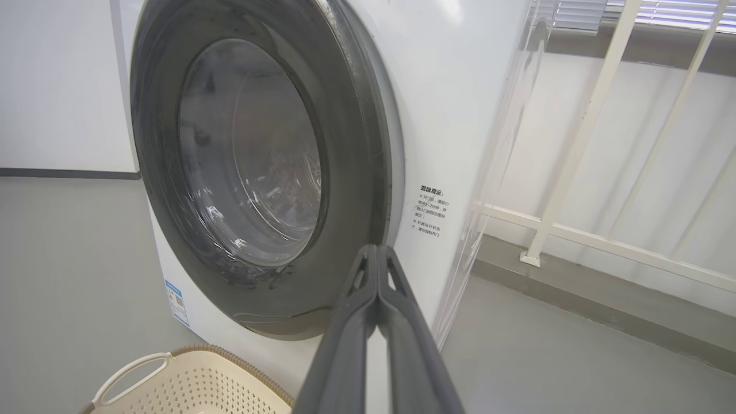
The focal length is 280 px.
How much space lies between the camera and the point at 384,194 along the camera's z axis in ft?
0.800

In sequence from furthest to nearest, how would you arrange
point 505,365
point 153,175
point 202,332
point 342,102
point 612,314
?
1. point 612,314
2. point 505,365
3. point 202,332
4. point 153,175
5. point 342,102

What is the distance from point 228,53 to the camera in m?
0.352

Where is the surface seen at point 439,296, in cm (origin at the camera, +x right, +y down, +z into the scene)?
(7.5, 9.5, 29.0)

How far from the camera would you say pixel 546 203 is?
1.009 m

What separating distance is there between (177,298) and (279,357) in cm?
30.6

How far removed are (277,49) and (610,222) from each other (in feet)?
3.792

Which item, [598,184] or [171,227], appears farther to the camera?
[598,184]

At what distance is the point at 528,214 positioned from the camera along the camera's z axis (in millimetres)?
1052

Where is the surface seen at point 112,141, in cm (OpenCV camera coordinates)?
(-113.3, -28.4, 123.1)

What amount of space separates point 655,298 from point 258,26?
142.2 cm

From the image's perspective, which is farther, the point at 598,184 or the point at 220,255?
the point at 598,184

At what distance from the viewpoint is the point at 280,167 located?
1.390 feet

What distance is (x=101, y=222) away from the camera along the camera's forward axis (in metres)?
1.014

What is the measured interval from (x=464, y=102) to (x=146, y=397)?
0.597 metres

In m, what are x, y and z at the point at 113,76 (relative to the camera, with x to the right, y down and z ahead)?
(-1.041, -0.530, 1.128)

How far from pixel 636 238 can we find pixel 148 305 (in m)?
1.482

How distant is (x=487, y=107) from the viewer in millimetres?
223

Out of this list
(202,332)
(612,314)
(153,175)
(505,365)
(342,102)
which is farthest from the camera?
(612,314)

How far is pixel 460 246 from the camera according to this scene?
29.0 centimetres

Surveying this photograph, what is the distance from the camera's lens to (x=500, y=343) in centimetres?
77.7

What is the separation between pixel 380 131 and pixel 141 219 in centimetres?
121.7
